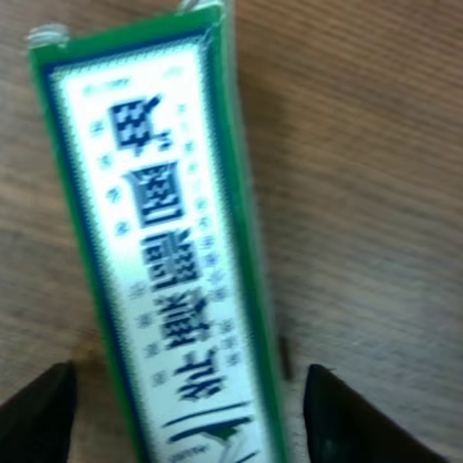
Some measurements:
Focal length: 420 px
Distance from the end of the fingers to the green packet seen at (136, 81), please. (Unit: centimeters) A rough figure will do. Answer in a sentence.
Distance is 7 cm.
